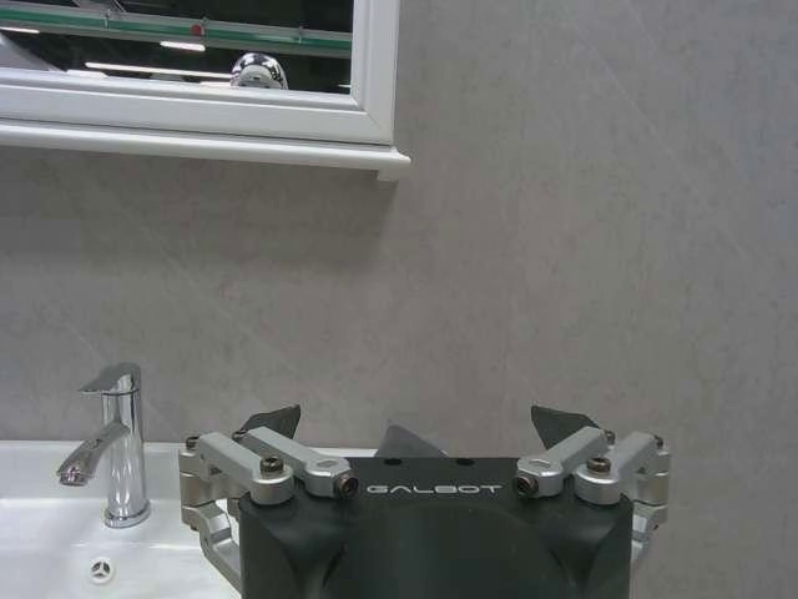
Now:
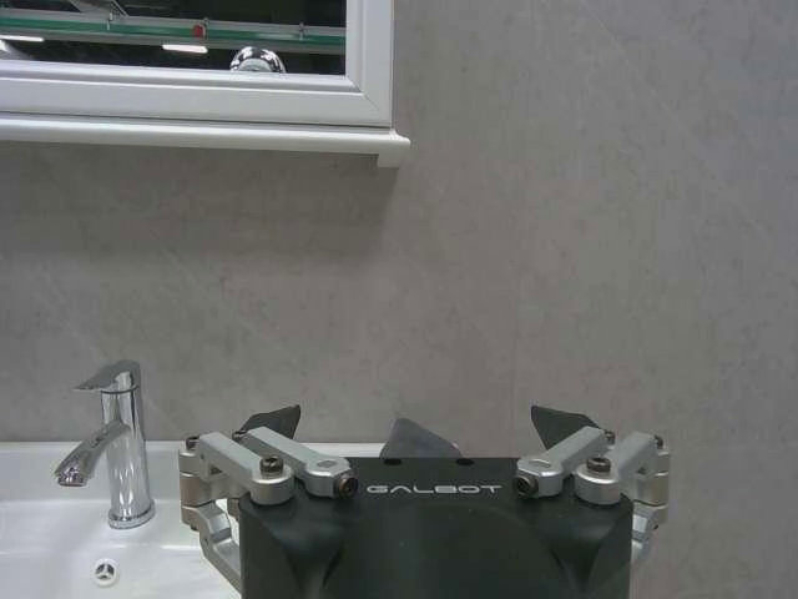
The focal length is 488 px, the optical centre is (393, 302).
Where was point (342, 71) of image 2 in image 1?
[346, 90]
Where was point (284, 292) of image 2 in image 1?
[283, 300]
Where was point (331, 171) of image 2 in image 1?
[331, 183]
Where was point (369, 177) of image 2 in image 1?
[369, 191]
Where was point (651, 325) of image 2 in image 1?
[636, 340]
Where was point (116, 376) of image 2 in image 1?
[118, 378]
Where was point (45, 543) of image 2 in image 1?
[42, 541]
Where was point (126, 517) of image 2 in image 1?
[122, 516]
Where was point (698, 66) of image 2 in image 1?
[687, 94]
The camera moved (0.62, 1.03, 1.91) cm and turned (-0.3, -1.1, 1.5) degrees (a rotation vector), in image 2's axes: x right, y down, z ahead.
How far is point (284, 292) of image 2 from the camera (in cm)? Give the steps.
Same point in image 1: (283, 300)
Lens distortion: small
With the camera's turn undone = (283, 300) rotated by (0.3, 1.1, -1.5) degrees = (293, 300)
Parallax in x = 293 - 284 = 9 px, too small to triangulate
Depth by eye ≈ 63.3 cm
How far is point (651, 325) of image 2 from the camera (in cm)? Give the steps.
Same point in image 1: (636, 340)
Lens distortion: small
With the camera's turn undone = (636, 340) rotated by (0.3, 1.1, -1.5) degrees = (649, 331)
Parallax in y = 331 - 325 = 6 px, too small to triangulate
Depth by eye ≈ 66.7 cm
